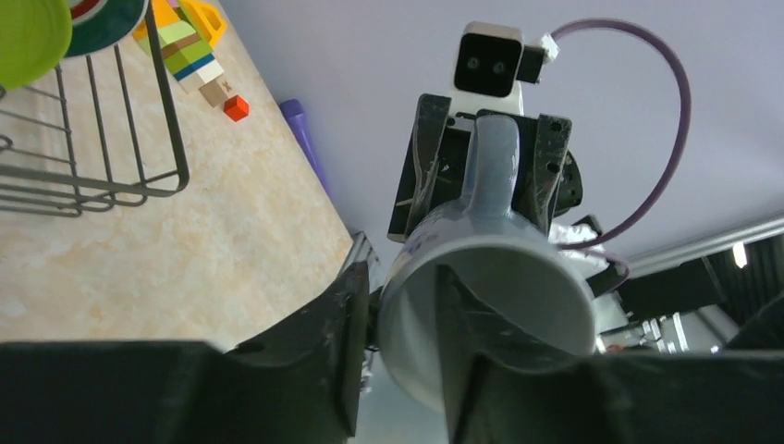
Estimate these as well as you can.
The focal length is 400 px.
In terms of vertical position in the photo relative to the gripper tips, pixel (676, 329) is further down.
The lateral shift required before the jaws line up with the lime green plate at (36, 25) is 22.7 cm to the left.
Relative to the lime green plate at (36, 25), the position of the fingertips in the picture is lower.
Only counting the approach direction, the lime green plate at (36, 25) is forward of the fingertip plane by 17.2 cm.
